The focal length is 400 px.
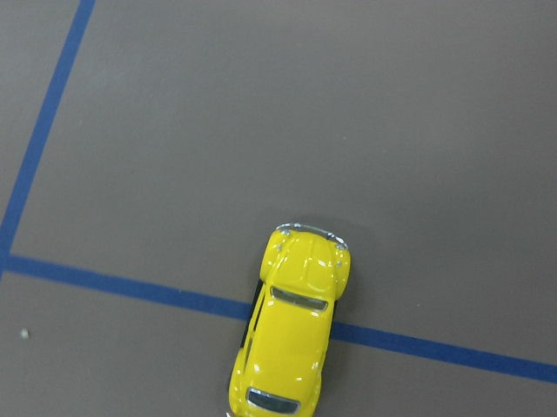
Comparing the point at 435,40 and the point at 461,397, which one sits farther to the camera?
the point at 435,40

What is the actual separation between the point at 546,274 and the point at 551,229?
0.092 feet

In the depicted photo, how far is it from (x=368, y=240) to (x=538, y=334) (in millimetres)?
113

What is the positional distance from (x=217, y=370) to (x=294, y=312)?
63mm

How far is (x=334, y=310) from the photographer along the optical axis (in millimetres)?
231

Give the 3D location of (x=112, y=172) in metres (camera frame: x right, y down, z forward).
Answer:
(-0.102, -0.023, 0.249)

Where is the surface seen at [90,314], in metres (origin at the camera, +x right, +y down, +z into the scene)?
(-0.108, 0.060, 0.232)

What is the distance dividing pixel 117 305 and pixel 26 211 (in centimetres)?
8.1

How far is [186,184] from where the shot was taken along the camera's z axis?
249 mm

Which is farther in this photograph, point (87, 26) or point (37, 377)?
point (87, 26)

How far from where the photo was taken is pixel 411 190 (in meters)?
0.252

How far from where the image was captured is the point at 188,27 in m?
0.270

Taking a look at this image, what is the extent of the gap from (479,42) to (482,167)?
90mm

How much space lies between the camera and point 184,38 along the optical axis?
0.882ft

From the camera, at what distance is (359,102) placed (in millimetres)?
263

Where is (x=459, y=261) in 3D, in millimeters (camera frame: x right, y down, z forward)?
(109, 31, 244)

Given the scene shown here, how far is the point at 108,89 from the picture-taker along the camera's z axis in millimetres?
260

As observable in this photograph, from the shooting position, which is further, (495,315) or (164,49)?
(164,49)

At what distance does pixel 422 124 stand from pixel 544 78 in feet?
0.303

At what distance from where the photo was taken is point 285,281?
0.688 ft

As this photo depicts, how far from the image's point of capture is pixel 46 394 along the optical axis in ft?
0.730
